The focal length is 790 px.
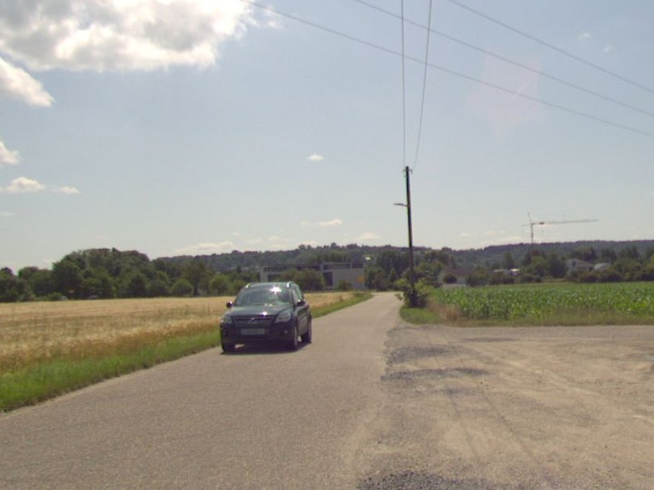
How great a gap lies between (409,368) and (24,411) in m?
6.60

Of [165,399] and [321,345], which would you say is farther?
[321,345]

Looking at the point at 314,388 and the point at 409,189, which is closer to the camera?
the point at 314,388

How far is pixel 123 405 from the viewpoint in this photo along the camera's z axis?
1083cm

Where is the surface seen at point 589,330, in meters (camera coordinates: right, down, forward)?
(7.86, 2.48, 22.82)

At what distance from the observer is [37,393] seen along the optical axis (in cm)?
1149

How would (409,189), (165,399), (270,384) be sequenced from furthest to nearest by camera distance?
(409,189) → (270,384) → (165,399)

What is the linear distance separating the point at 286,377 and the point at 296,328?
20.7ft

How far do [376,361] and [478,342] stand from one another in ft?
15.1

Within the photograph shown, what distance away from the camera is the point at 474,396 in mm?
10807

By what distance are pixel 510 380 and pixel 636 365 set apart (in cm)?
309

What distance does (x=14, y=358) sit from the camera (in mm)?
14553

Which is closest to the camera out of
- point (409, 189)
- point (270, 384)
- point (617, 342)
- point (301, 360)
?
point (270, 384)

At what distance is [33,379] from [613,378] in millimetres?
9215

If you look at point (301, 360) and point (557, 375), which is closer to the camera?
point (557, 375)

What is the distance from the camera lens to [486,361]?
1508cm

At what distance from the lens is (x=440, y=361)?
50.5 ft

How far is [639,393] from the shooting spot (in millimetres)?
10088

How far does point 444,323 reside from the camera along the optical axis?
2884 centimetres

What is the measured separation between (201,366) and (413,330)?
11.7 meters

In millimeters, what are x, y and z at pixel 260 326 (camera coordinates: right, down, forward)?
(-1517, 1904, 19386)

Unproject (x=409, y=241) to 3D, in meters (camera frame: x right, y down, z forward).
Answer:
(4.98, -0.22, 46.36)

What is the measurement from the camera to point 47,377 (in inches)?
501
